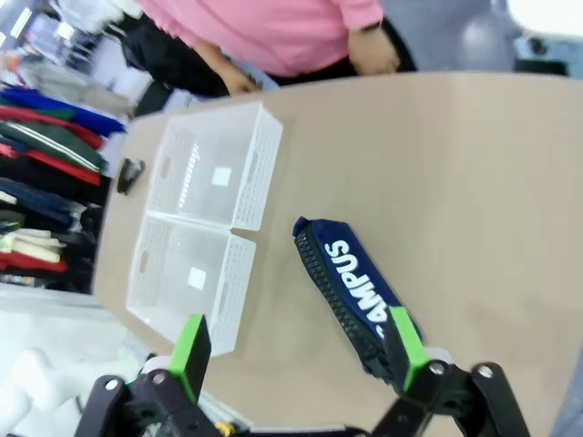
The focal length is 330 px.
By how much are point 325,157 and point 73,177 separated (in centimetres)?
181.5

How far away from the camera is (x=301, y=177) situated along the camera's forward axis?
53.1cm

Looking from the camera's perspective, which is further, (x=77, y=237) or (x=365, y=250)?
(x=77, y=237)

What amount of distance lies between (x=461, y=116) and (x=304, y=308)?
0.353 m

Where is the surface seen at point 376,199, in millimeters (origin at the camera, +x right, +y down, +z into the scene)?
(118, -35, 447)

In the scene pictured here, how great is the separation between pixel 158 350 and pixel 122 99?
11.218ft

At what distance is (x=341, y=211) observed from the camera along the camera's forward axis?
476 millimetres

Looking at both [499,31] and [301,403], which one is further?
[499,31]

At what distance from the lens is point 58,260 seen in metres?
1.774

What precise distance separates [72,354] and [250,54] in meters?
2.045

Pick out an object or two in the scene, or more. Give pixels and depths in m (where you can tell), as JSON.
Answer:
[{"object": "baskets", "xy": [256, 177], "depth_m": 0.531}, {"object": "pouch", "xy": [351, 283]}]

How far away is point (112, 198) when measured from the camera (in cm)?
97.2

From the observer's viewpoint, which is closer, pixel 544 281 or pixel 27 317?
pixel 544 281

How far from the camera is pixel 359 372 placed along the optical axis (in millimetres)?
410

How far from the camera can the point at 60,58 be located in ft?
11.984

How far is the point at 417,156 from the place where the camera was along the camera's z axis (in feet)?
1.379

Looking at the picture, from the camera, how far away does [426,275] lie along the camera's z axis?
386 mm

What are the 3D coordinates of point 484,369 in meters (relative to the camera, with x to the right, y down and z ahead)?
(0.062, 0.046, 0.087)
